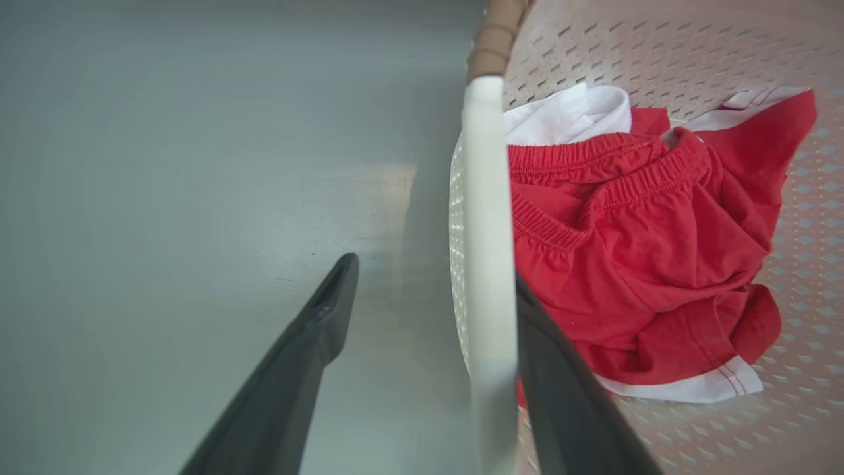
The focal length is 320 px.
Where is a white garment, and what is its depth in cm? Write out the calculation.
Pixel: (581, 113)
Edges: (562, 90), (572, 142)
Apparent size = √((572 - 562)² + (142 - 90)²) = 53 px
Real size ≈ 3.0 cm
Depth = focal length · real size / apparent size = 320 · 3.0 / 53 = 18.1 cm
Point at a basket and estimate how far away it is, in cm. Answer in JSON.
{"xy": [684, 51], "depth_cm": 15.5}
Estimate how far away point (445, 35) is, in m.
0.237
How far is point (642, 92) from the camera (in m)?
0.194
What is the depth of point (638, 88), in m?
0.190
